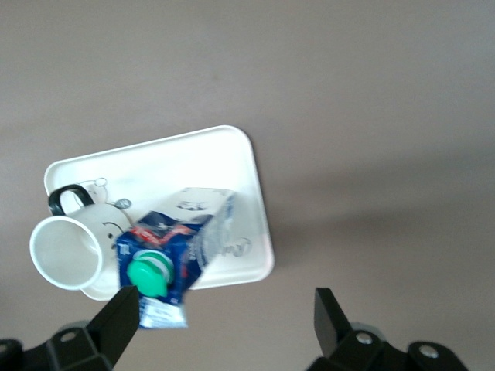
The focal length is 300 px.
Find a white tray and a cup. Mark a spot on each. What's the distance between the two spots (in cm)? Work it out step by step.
White tray: pixel (213, 158), depth ~ 39.7 cm
Cup: pixel (73, 251), depth ~ 41.7 cm
Offset across the image ~ 23.9 cm
Depth offset = 41.7 - 39.7 = 2.0 cm
Straight-line distance = sqrt(offset across the image**2 + depth offset**2) = sqrt(23.9**2 + 2.0**2) = 24.0 cm
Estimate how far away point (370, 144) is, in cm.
37.7
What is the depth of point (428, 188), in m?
0.379
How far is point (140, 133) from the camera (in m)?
0.410
